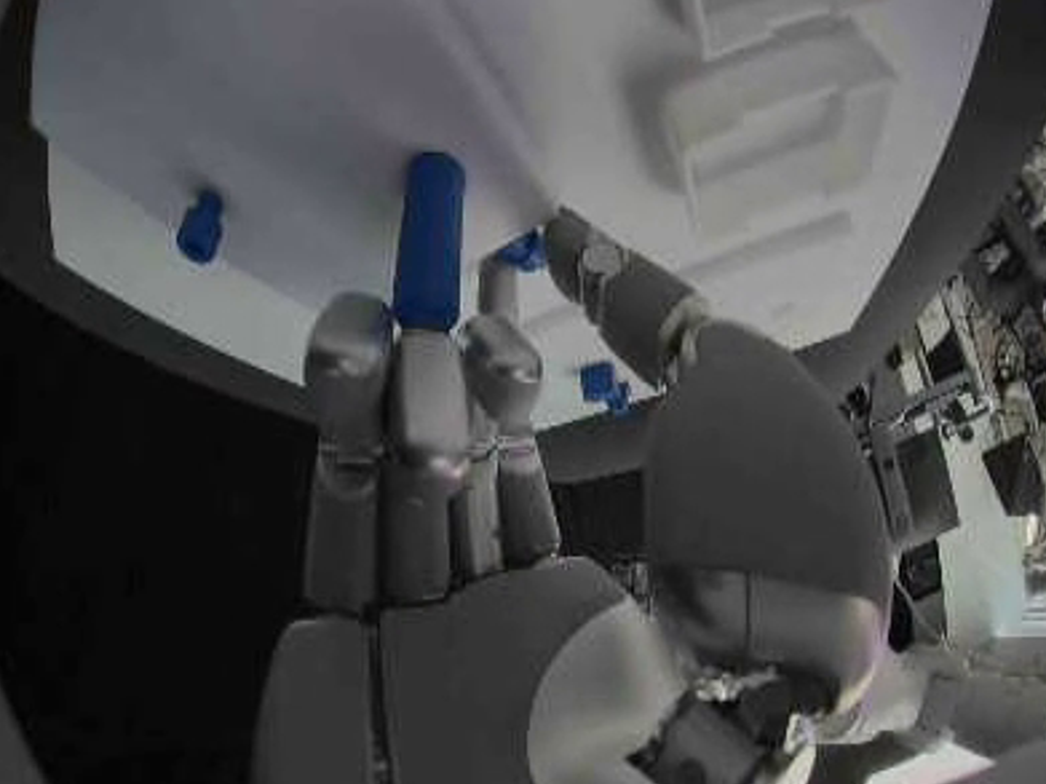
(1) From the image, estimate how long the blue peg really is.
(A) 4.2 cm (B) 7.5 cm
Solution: A
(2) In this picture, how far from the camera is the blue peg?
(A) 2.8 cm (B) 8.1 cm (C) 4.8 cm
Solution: B
